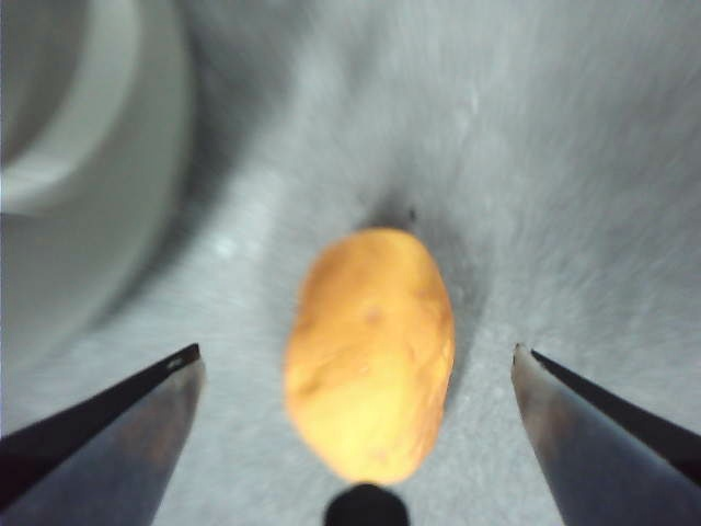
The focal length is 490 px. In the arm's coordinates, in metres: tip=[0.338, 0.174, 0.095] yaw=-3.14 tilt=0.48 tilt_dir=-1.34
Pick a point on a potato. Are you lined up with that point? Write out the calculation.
Potato: at (368, 356)
Going straight down, the gripper lands at: (370, 347)
Gap right in the image ≈ 0.000 m
Gap up in the image ≈ -0.003 m
Image right, in the arm's axes = (cos(yaw), sin(yaw)) = (cos(-3.14), sin(-3.14)) = (-1.000, -0.002)
Image up, in the arm's axes = (-sin(yaw), cos(yaw)) = (0.002, -1.000)
Move = gap right × image right + gap up × image up = 0.000 × (-1.000, -0.002) + (-0.003) × (0.002, -1.000) = (0.000, 0.003) m
New position = tip + move = (0.338, 0.174) + (0.000, 0.003) = (0.338, 0.177) m
Length of the move = √(0.000² + 0.003²) = 0.003 m
Lined up (within 0.02 m)? 0.003 < 0.02, so yes
